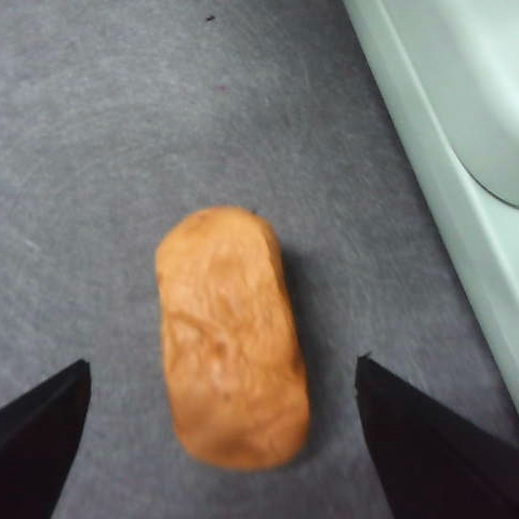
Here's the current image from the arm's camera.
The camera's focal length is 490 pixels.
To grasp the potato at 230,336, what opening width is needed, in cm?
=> 4.7 cm
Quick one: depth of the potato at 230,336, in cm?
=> 16.6 cm
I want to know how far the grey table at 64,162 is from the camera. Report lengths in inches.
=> 9.1 in
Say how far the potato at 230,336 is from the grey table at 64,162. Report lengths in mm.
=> 125 mm
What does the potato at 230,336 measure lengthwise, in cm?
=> 9.5 cm
